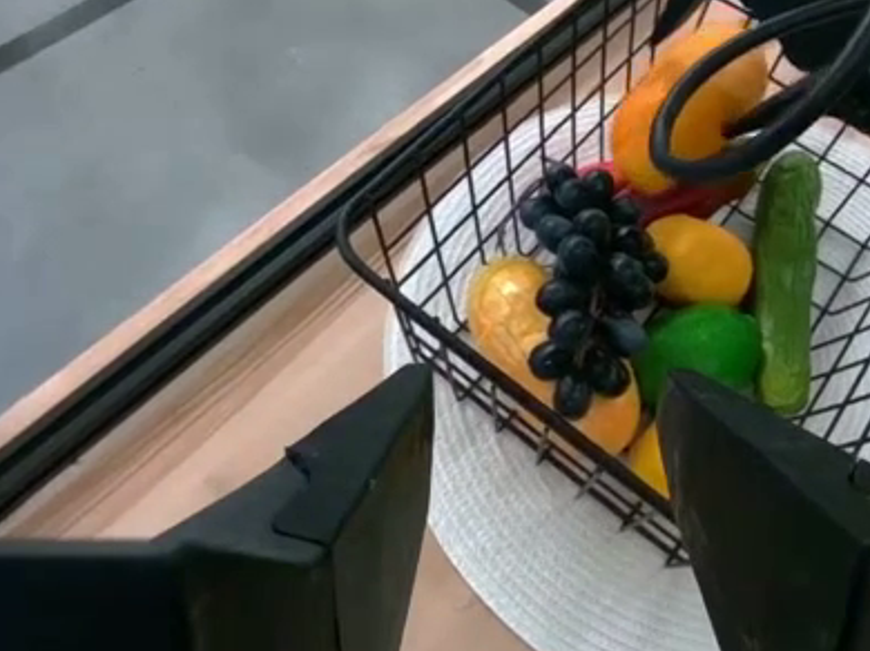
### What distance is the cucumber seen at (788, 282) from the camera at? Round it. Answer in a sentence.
In camera coordinates, the cucumber seen at (788, 282) has a depth of 38 cm.

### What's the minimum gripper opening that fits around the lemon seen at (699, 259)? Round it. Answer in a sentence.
The span of the lemon seen at (699, 259) from edge to edge is 5 cm.

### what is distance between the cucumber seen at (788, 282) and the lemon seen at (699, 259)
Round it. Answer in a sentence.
The distance separating the cucumber seen at (788, 282) and the lemon seen at (699, 259) is roughly 5 cm.

